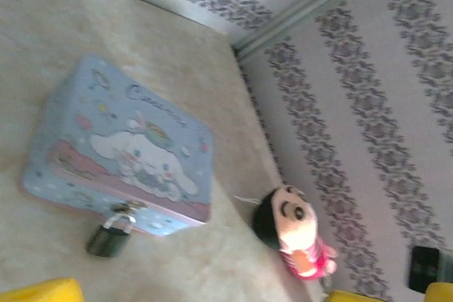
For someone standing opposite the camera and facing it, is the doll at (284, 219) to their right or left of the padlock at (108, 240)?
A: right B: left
B
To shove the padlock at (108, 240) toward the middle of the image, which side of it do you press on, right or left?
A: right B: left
B
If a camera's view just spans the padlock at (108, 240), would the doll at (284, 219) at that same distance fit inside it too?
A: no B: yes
A
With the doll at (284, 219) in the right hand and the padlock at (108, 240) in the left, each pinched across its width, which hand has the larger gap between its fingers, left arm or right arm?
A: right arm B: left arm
A
